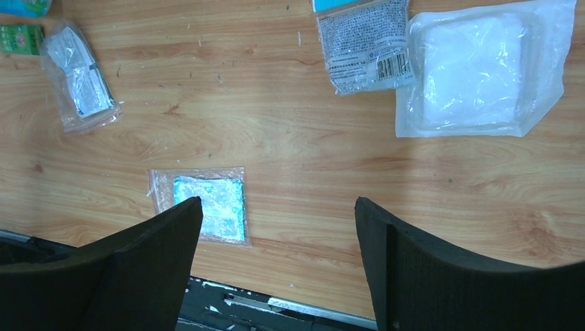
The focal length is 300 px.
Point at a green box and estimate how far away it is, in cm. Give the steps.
Position in the image: (21, 37)
Edge pixels: (21, 25), (21, 53)
Size in pixels = 53 - 25 = 28 px
True size ≈ 3.2 cm
Depth = focal length * true size / size in pixels = 300 * 3.2 / 28 = 34.3 cm
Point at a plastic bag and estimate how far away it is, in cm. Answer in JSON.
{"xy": [490, 51], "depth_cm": 20.4}
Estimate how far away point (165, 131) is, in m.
0.34
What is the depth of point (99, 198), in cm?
39.5
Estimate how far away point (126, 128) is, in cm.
35.3
